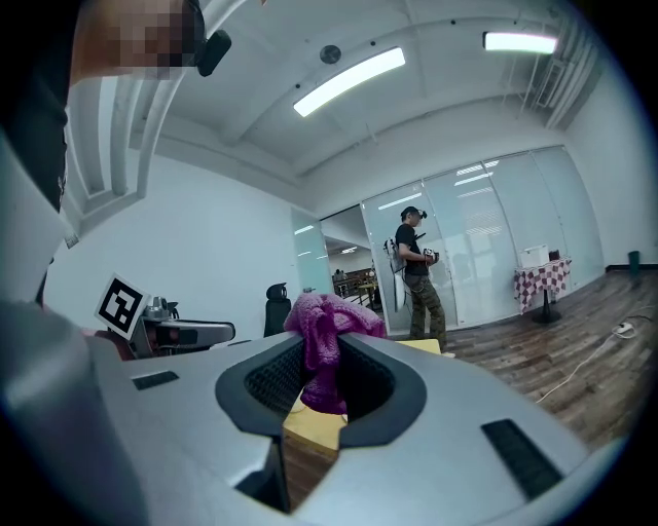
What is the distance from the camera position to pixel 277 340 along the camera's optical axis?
0.266ft

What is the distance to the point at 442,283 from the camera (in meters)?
1.899

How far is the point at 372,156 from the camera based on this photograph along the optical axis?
2.421 meters

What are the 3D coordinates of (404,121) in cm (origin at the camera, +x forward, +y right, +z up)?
(203.3, 139.6, 240.7)

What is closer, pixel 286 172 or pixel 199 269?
pixel 199 269

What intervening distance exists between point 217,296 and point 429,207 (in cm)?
289.0

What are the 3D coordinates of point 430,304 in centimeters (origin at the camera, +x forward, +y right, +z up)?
(136.6, 106.2, -47.1)

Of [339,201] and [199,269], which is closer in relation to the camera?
[199,269]

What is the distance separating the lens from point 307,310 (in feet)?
0.322

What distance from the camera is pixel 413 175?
6.846 feet

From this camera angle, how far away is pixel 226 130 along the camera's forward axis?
154.9cm

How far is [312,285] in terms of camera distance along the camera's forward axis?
2387mm

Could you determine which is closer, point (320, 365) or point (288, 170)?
point (320, 365)

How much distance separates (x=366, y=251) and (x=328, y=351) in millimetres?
4235

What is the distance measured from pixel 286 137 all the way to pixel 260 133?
42.3 centimetres

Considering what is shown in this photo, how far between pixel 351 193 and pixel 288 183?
3.866 ft

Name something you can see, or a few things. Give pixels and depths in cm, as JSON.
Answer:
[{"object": "cloth", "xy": [322, 344], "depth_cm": 8.9}]

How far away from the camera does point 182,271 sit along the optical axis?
106.2 cm
